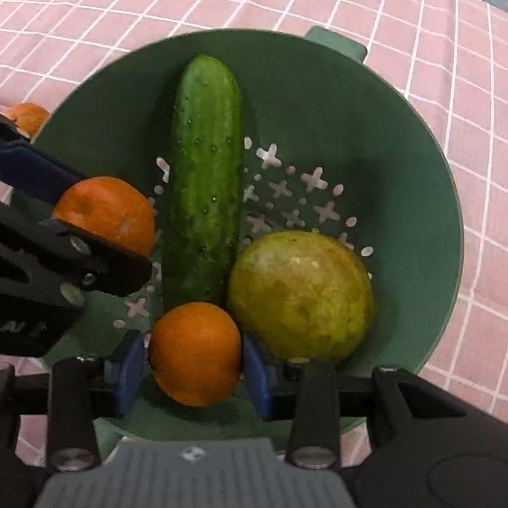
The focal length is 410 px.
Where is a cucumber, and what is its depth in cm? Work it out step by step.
Location: (202, 233)
Endpoints: (169, 181), (242, 187)
Apparent span = √((242 - 169)² + (187 - 181)²) = 73 px
Physical span ≈ 3.5 cm
Distance = focal length · physical span / apparent span = 410 · 3.5 / 73 = 19.7 cm
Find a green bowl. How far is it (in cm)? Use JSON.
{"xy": [381, 192], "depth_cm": 19.4}
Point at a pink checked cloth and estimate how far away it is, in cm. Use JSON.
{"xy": [25, 6], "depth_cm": 35.5}
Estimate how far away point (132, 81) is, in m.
0.20
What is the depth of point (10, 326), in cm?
8.7
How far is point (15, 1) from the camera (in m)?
0.36
